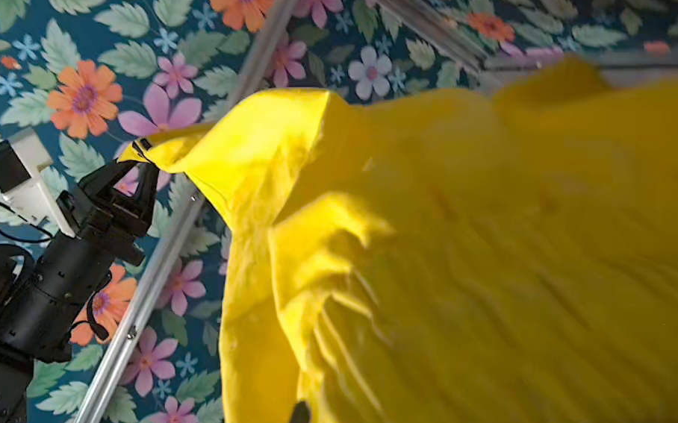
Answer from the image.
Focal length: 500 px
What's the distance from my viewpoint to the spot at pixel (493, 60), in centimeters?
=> 91.0 cm
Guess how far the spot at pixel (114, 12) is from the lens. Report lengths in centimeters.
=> 69.1 cm
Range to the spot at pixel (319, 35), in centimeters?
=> 83.4 cm
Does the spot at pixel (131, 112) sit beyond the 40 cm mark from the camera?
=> yep
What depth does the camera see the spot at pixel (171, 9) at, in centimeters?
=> 72.2 cm
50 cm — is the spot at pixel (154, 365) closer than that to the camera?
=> nope
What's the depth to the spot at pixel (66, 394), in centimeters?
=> 78.3 cm
